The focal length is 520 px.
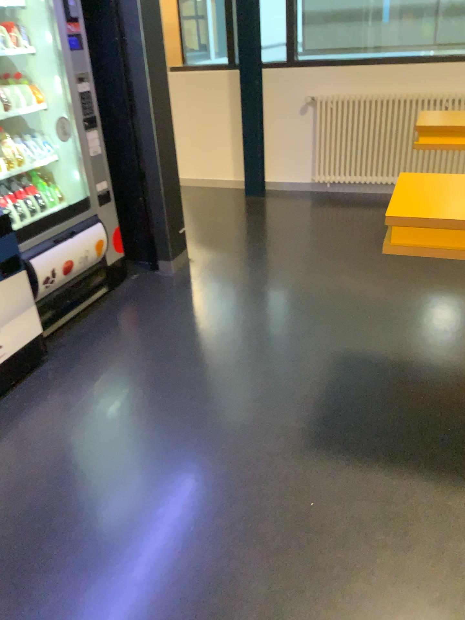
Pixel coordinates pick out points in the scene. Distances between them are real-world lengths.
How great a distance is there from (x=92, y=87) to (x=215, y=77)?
221cm

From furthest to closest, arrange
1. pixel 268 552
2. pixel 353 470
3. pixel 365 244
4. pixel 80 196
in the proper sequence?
pixel 365 244
pixel 80 196
pixel 353 470
pixel 268 552

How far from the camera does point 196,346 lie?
8.52 feet

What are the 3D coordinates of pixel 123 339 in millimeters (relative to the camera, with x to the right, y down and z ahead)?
(-562, 187, 2695)

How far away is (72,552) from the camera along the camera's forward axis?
1.60m

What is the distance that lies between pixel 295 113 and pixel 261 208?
0.93 m

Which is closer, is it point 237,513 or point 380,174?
point 237,513

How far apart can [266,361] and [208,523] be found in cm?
93

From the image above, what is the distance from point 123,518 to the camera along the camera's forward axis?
1.70 meters

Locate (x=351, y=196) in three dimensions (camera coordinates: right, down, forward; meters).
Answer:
(1.07, -0.96, 4.62)

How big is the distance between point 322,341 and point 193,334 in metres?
0.66

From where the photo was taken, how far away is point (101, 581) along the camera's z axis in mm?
1508

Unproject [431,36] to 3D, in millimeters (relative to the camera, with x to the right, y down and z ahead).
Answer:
(1606, -2147, 4160)

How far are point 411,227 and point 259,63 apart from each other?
3513 mm

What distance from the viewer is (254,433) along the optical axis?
6.61 feet

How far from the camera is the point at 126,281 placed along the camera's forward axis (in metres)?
3.35

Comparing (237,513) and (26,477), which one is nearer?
(237,513)

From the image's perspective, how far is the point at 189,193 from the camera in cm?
487

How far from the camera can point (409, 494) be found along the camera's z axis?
1.72m

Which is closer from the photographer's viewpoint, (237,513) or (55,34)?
(237,513)

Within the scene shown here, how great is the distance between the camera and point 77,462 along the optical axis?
1.93m

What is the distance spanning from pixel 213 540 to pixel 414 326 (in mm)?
1543

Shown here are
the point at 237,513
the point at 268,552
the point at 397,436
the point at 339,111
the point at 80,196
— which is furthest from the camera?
the point at 339,111
